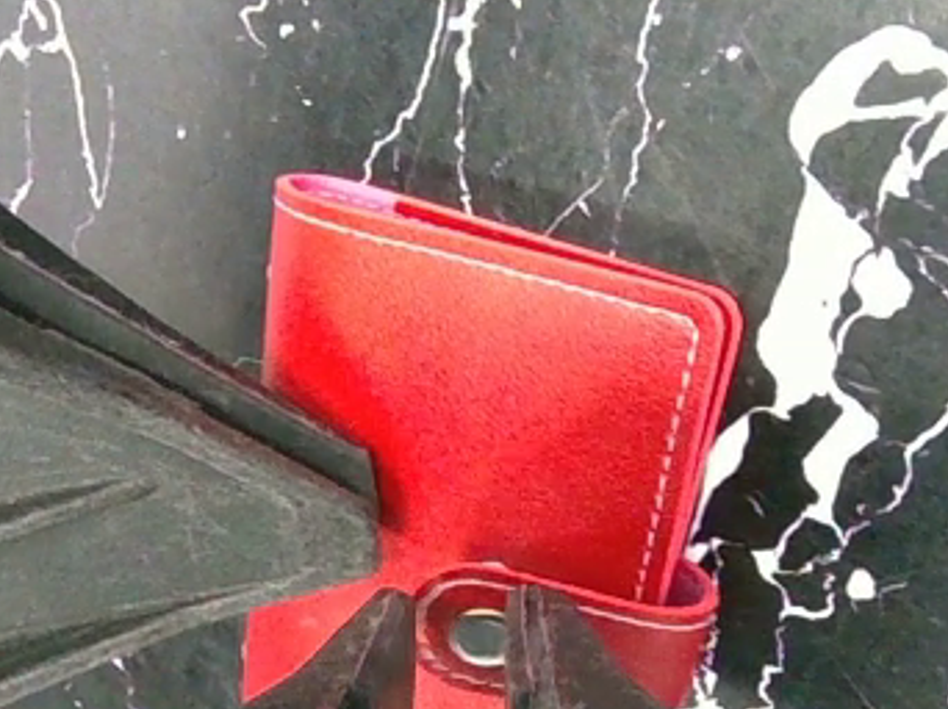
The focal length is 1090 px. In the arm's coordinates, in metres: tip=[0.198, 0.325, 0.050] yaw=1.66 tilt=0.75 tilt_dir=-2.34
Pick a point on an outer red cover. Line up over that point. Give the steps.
Outer red cover: pixel (530, 383)
Going straight down, the gripper lands at: (489, 584)
Offset right in the image: about 0.003 m
Offset up in the image: about 0.029 m
Image right, in the arm's axes = (cos(yaw), sin(yaw)) = (cos(1.66), sin(1.66)) = (-0.089, 0.996)
Image up, in the arm's axes = (-sin(yaw), cos(yaw)) = (-0.996, -0.089)
Move = offset right * image right + offset up * image up = 0.003 * (-0.089, 0.996) + 0.029 * (-0.996, -0.089) = (-0.029, 0.000) m
Goal = tip + move = (0.198, 0.325) + (-0.029, 0.000) = (0.169, 0.325) m
Distance to move = sqrt((-0.029)^2 + 0.000^2) = 0.029 m
Lined up already (within 0.02 m)? 0.029 >= 0.02, so no
